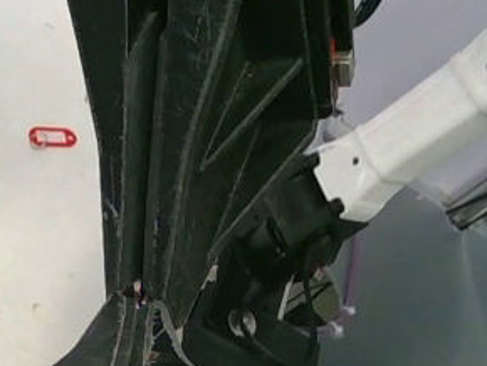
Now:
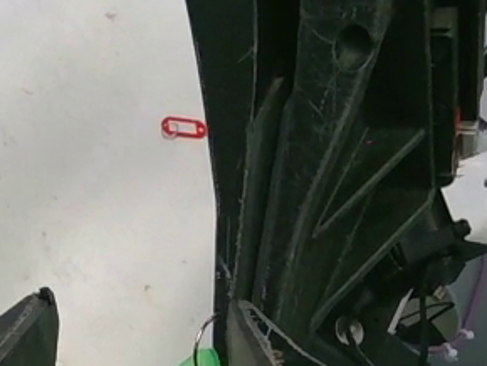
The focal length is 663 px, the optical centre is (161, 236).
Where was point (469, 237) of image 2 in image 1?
[343, 215]
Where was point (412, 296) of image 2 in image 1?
[295, 280]
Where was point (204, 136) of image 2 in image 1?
[74, 143]
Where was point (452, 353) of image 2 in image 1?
[338, 330]
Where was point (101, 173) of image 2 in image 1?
out of view
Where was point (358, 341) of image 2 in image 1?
[252, 332]
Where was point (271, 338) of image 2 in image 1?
on the gripper
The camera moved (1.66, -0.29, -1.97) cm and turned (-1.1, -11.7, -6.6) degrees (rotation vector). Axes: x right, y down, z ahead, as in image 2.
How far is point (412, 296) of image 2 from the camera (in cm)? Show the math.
In image 1: (295, 280)
Lens distortion: small
With the camera's turn undone = (295, 280) rotated by (1.1, 11.7, 6.6) degrees = (438, 294)
Disparity in x = 438 - 412 = 26 px
Pixels from centre = 438 - 161 = 277 px
Depth = (focal length · move right - pixels from centre · move ahead) / disparity = (663 · 1.66 - 277 · (-1.97)) / 26 = (1100.58 - (-545.69)) / 26 = 1646.27 / 26 = 63.3 cm
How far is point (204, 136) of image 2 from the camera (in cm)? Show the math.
In image 1: (74, 143)
Lens distortion: small
With the camera's turn undone = (74, 143) rotated by (1.1, 11.7, 6.6) degrees = (222, 129)
Disparity in x = 222 - 204 = 18 px
Pixels from centre = 222 - 161 = 61 px
Depth = (focal length · move right - pixels from centre · move ahead) / disparity = (663 · 1.66 - 61 · (-1.97)) / 18 = (1100.58 - (-120.17)) / 18 = 1220.75 / 18 = 67.8 cm
